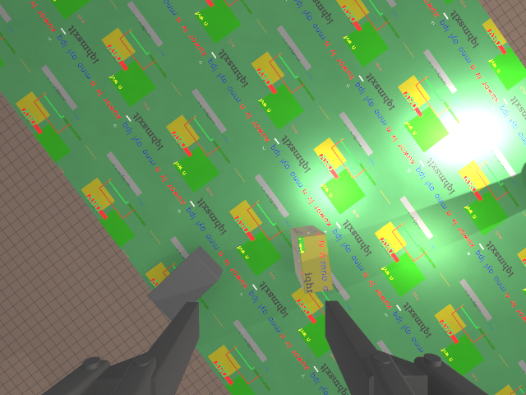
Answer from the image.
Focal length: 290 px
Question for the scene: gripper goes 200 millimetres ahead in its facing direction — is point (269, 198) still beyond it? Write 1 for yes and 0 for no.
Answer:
1
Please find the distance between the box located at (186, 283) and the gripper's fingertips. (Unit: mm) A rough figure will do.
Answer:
278
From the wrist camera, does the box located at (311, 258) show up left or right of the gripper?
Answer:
right
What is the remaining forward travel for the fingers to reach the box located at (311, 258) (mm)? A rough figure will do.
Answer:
212
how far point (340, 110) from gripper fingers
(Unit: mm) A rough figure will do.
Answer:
372
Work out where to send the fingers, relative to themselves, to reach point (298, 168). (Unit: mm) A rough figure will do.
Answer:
right by 56, up by 97, forward by 301
